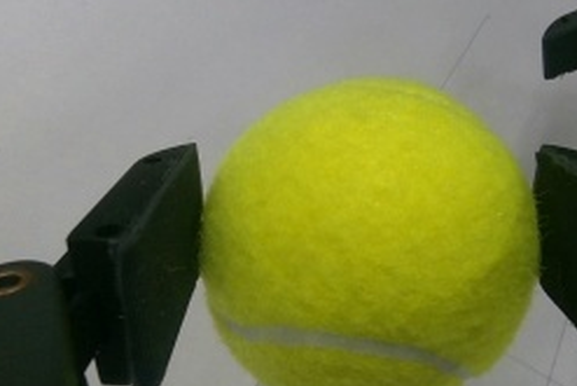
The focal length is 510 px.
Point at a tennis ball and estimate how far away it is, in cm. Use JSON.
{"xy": [370, 251], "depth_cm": 6.8}
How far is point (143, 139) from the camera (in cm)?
21.4
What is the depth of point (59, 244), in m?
0.184
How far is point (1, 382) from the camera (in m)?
0.055
